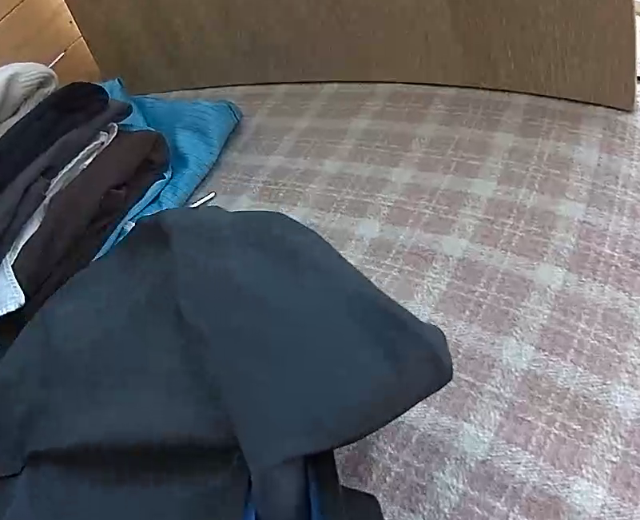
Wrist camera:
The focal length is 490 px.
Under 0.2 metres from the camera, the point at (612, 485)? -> yes
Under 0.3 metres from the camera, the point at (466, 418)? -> yes
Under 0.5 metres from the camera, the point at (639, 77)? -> yes
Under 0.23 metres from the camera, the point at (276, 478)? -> yes
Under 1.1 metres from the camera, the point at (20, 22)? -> yes
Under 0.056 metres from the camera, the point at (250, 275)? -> no
